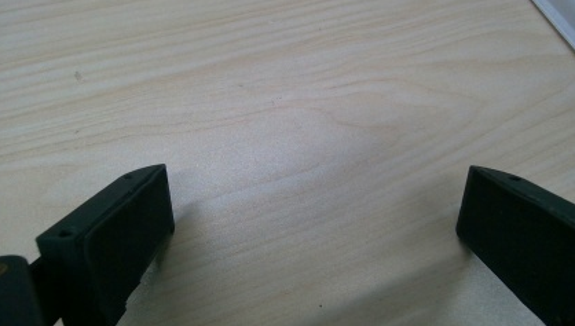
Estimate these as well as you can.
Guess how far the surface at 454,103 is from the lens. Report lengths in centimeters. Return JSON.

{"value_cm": 11.9}

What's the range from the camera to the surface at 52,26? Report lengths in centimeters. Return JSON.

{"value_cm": 14.0}

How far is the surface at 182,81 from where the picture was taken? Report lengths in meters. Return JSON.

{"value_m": 0.124}

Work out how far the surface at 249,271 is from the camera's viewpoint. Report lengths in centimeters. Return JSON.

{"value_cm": 9.1}

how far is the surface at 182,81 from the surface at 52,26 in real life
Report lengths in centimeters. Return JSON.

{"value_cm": 7.5}

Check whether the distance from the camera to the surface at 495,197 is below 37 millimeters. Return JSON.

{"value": false}

